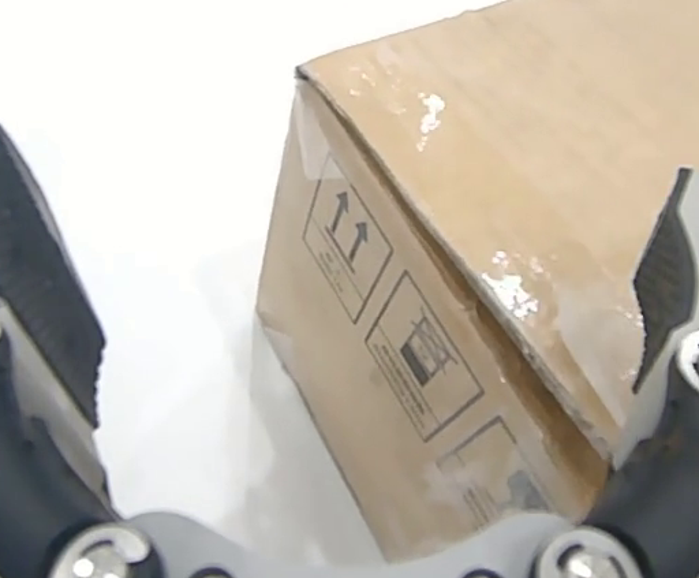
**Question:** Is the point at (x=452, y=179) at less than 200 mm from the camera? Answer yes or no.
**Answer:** yes

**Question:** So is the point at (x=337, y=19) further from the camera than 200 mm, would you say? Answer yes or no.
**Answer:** yes

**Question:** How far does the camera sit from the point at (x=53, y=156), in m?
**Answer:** 0.323 m

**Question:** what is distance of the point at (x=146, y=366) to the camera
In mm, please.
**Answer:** 291 mm

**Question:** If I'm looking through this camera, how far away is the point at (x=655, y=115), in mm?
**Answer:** 173 mm

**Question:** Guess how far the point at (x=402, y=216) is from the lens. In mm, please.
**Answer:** 147 mm

